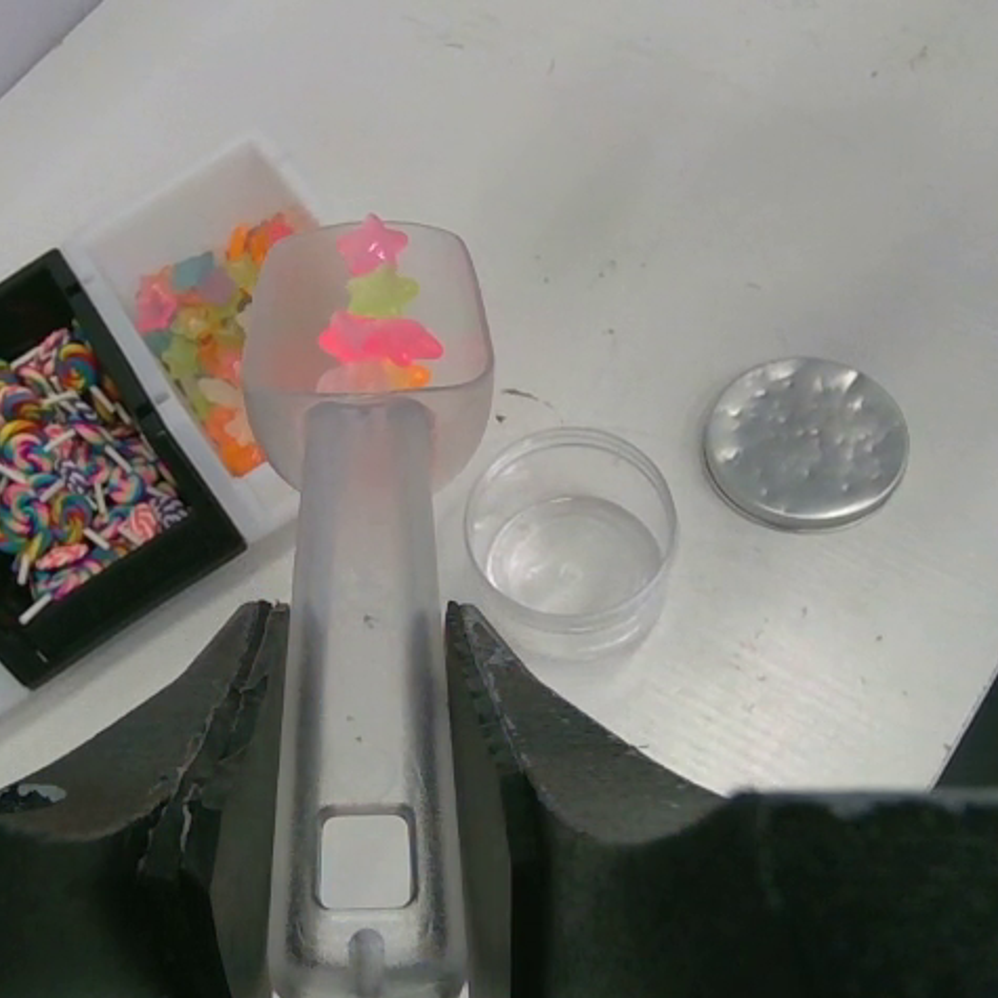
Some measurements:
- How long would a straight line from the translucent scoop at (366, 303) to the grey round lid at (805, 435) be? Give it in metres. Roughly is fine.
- About 0.29 metres.
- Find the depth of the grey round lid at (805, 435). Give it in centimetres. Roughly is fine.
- About 40 centimetres.
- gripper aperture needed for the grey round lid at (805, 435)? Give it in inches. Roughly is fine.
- About 3 inches.
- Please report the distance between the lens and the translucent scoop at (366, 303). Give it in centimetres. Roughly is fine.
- About 18 centimetres.
